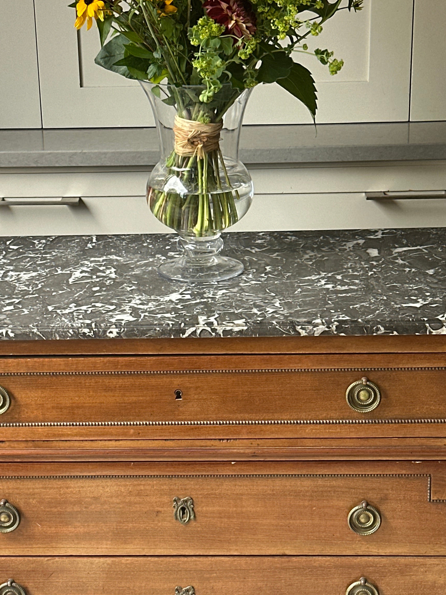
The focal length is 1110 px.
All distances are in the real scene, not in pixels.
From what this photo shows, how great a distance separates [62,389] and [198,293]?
0.26m

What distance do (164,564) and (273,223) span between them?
84 cm

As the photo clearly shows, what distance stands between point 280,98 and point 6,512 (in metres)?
1.17

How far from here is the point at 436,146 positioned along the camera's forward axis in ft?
7.42

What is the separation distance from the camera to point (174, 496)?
173 centimetres

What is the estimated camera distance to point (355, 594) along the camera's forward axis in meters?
1.76

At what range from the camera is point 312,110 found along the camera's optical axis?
5.78 feet

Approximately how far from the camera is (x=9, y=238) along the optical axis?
2.08m

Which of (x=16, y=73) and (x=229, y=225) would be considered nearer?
(x=229, y=225)

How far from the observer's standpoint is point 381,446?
1.70 metres

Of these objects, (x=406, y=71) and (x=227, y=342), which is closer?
(x=227, y=342)

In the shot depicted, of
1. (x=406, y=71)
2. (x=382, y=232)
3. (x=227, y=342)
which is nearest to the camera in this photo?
(x=227, y=342)

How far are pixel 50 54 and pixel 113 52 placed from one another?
29.1 inches

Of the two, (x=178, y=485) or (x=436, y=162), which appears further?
(x=436, y=162)

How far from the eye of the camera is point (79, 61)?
246cm

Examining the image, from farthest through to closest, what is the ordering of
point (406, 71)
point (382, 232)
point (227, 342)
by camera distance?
point (406, 71), point (382, 232), point (227, 342)

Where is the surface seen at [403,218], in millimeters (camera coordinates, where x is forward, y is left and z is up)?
(2322, -369, 160)

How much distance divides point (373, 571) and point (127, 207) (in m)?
0.95

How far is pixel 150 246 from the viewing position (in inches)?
79.1

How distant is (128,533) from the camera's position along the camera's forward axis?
5.74 ft

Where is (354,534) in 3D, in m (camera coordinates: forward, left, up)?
(1.75, -0.21, -0.37)

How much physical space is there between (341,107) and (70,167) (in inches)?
24.1

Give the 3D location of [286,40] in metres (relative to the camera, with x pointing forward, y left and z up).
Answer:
(2.30, -0.13, 0.52)
